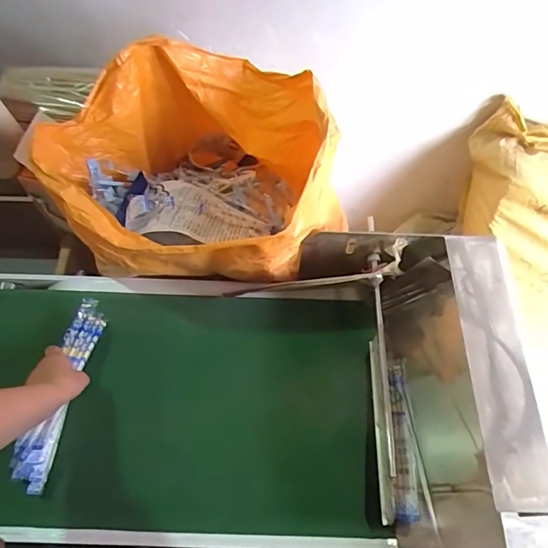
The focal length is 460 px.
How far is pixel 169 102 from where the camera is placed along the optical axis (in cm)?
82.2

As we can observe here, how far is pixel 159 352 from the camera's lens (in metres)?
0.79

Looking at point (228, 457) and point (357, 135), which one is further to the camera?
point (357, 135)

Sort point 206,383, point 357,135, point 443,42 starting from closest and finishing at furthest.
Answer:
point 206,383, point 443,42, point 357,135

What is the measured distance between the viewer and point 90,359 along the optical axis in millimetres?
738

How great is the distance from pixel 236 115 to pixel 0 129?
1.342 feet

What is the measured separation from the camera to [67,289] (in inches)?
32.62

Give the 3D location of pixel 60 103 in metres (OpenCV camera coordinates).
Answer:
(-0.385, -0.308, 0.824)

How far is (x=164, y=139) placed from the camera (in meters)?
0.92

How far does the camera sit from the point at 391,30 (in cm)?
115.2

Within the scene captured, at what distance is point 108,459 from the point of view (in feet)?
2.31

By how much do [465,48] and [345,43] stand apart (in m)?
0.40

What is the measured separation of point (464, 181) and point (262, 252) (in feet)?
2.91

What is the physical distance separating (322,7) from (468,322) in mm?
722

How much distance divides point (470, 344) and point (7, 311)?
733mm

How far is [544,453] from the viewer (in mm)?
550

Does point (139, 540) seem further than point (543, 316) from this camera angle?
No

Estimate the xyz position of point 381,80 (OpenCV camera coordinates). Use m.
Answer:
(0.320, -0.576, 1.356)

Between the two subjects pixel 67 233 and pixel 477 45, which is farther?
pixel 477 45

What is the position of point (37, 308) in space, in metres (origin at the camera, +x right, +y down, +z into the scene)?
(-0.408, 0.059, 0.787)

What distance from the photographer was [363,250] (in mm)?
731

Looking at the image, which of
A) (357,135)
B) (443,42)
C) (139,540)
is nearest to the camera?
(139,540)

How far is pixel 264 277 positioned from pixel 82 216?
0.959 feet
